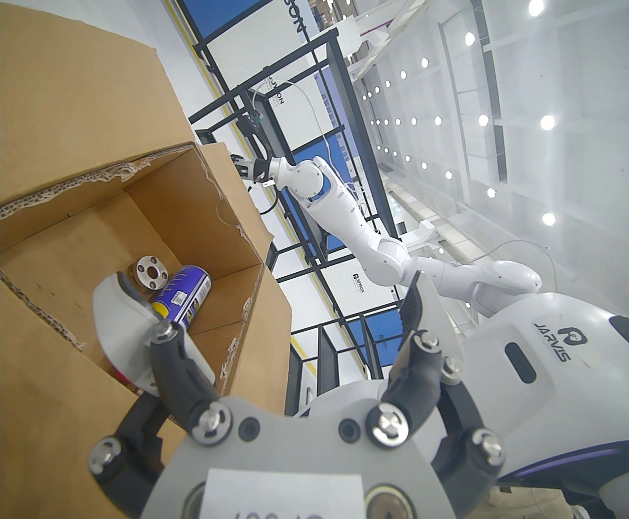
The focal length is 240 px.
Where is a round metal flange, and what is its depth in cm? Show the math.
Location: (141, 276)
Endpoints: (139, 259), (163, 286)
Apparent size = sqrt((163 - 139)^2 + (286 - 259)^2) = 36 px
Actual size ≈ 5.3 cm
Distance = focal length * actual size / apparent size = 240 * 5.3 / 36 = 35.3 cm
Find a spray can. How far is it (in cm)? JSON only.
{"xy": [183, 294], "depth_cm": 34.5}
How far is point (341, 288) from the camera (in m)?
3.532
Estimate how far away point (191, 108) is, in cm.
200.6
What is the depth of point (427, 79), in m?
4.422
